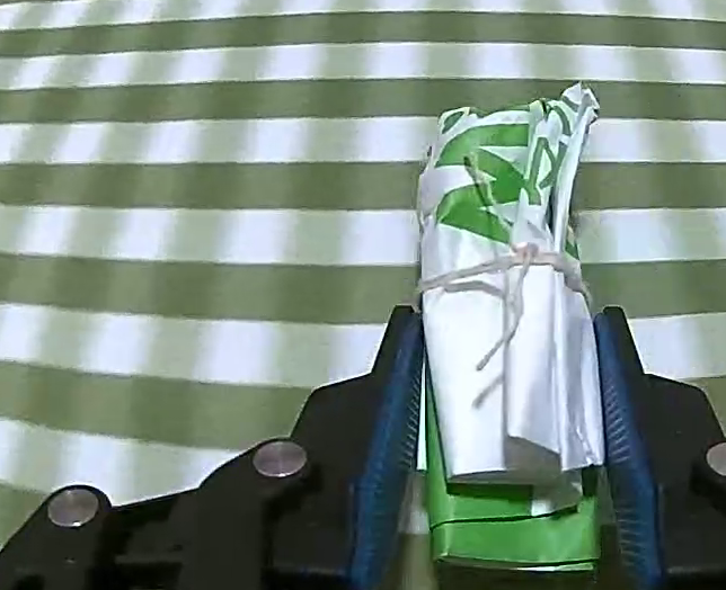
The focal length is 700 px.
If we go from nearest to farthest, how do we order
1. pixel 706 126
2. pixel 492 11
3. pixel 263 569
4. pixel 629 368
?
pixel 263 569 < pixel 629 368 < pixel 706 126 < pixel 492 11

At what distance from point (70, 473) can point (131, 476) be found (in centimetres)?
1.4

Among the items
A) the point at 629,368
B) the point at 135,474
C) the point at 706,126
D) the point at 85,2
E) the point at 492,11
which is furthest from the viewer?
the point at 85,2

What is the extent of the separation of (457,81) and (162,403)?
10.9 cm

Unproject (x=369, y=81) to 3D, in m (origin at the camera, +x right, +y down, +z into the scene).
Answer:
(0.001, -0.056, 0.178)

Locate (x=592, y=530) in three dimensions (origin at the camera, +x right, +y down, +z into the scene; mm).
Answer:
(35, 40, 104)

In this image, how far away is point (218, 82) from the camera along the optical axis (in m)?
0.183

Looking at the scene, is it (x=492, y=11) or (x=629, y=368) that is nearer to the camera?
(x=629, y=368)

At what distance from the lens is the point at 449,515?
0.106m

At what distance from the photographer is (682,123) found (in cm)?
16.1

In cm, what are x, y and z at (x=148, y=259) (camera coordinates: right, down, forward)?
(-5.0, -0.7, 15.8)

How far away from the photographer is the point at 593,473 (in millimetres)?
106

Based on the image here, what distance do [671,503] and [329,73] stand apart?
0.474 feet

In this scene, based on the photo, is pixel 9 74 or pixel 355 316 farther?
pixel 9 74

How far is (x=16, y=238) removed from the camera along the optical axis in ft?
0.540

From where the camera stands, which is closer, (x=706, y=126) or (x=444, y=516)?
(x=444, y=516)

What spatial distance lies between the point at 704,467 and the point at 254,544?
50 mm

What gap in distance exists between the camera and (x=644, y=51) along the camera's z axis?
0.174 meters

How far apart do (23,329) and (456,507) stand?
107mm

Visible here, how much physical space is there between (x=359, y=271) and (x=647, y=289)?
0.062 metres

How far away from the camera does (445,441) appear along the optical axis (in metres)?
0.102

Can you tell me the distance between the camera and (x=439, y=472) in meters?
0.108

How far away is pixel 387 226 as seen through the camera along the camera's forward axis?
15.5 cm
